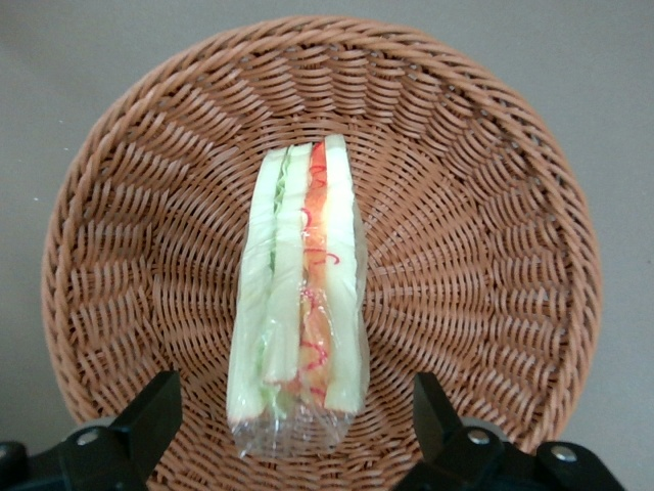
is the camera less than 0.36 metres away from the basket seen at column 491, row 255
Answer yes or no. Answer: yes
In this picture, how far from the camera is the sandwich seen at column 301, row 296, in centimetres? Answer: 16.0
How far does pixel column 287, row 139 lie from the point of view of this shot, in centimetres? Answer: 24.0
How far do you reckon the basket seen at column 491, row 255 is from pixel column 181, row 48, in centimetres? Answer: 23.4
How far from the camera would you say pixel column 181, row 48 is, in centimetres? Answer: 25.0
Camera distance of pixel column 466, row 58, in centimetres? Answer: 19.4
